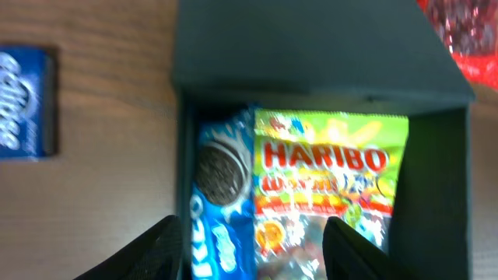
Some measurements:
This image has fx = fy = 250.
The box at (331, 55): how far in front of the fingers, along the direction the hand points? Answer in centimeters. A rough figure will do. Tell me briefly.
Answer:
Around 9 centimetres forward.
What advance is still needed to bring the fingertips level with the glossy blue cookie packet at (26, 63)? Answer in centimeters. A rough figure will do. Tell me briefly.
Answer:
10 centimetres or so.
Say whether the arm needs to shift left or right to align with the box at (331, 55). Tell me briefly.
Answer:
Right.
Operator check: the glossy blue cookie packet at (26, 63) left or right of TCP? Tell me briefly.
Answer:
Going by the photo, left.
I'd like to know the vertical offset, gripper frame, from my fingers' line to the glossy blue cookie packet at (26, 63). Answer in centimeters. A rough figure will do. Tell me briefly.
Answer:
Looks like 4 centimetres up.
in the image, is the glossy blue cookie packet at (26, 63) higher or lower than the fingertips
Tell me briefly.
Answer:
In the image, the glossy blue cookie packet at (26, 63) appears higher than the fingertips.
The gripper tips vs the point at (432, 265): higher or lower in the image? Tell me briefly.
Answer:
The gripper tips are higher in the image.
